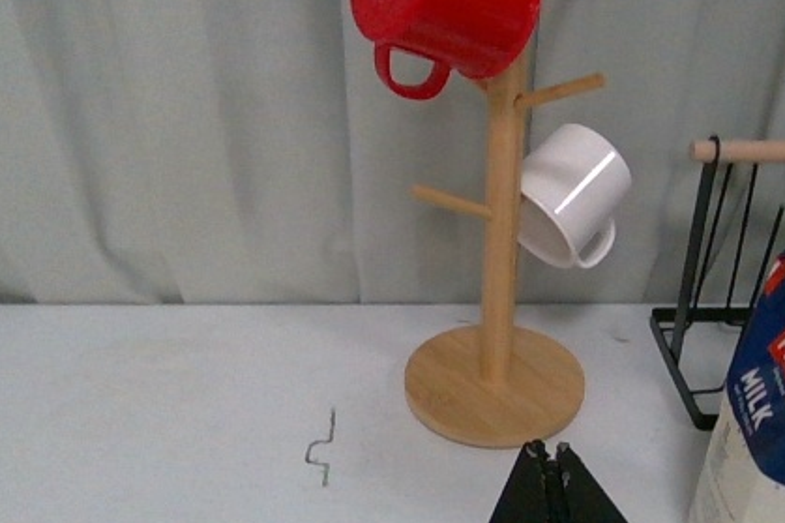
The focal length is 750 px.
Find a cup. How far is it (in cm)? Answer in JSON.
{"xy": [574, 177], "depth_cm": 46.3}
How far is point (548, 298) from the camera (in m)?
0.625
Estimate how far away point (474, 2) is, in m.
0.344
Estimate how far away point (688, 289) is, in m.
0.515
